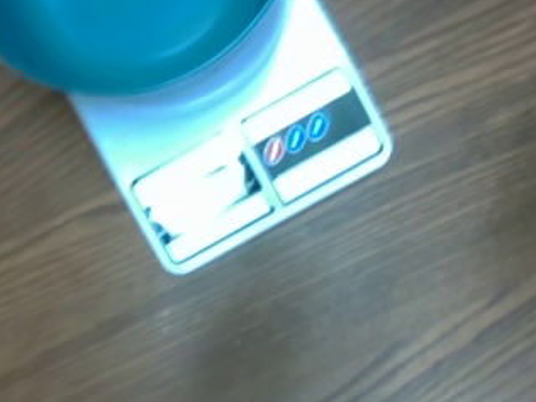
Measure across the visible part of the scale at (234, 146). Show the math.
Real size ≈ 15.2 cm
Opposite edges: (119, 188), (350, 58)
Apparent size = sqrt((350 - 119)^2 + (188 - 58)^2) = 265 px
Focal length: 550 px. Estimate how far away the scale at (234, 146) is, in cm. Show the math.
Distance from the camera = focal length * real size / apparent size = 550 * 15.2 / 265 = 31.5 cm
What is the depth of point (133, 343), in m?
0.34
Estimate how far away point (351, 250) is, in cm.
33.7
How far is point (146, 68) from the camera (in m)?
0.30
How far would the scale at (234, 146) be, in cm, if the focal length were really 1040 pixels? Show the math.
Distance from the camera = focal length * real size / apparent size = 1040 * 15.2 / 265 = 59.7 cm
